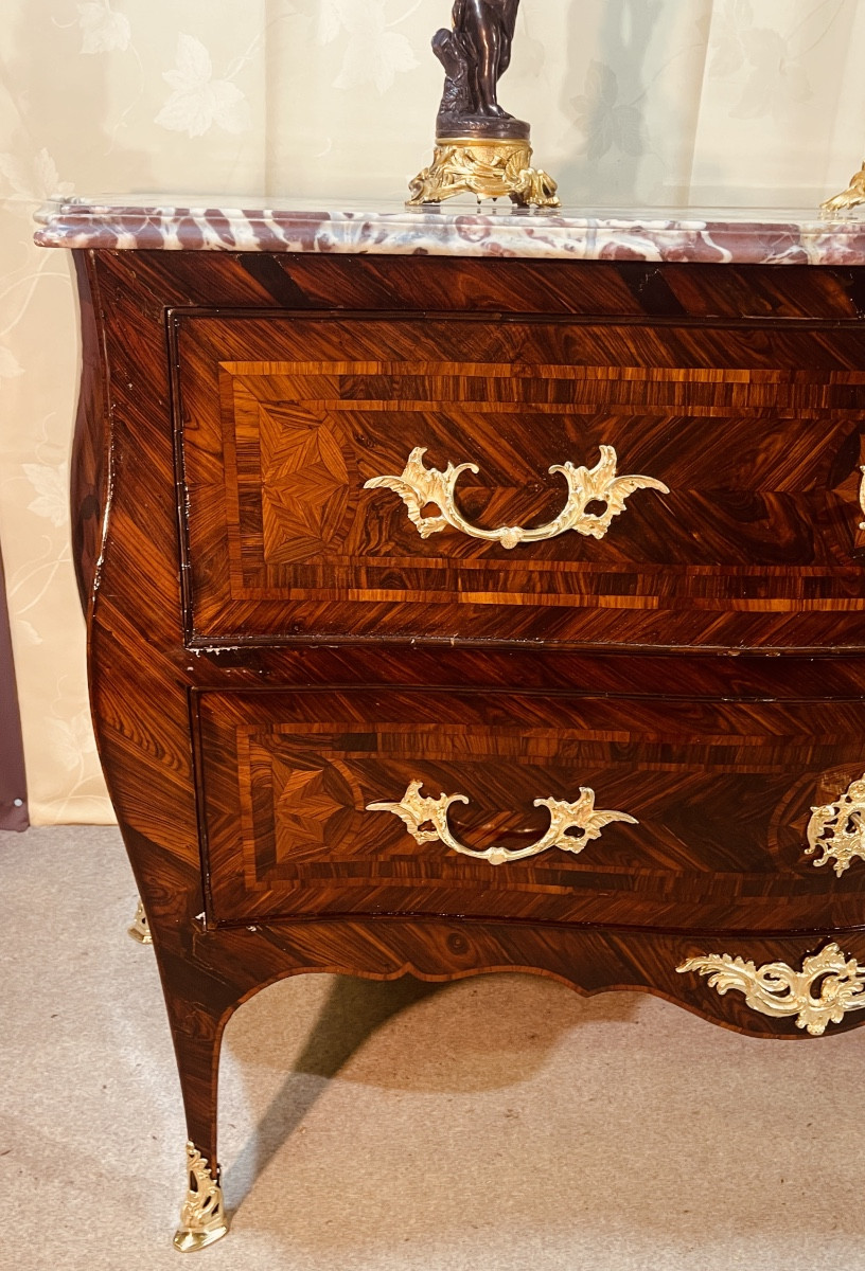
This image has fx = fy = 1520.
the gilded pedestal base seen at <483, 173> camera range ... 1.29 metres.
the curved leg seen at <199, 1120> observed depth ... 1.34 metres.
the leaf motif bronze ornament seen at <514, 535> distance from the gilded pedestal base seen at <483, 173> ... 0.36 metres.
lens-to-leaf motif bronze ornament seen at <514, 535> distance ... 1.13 metres.
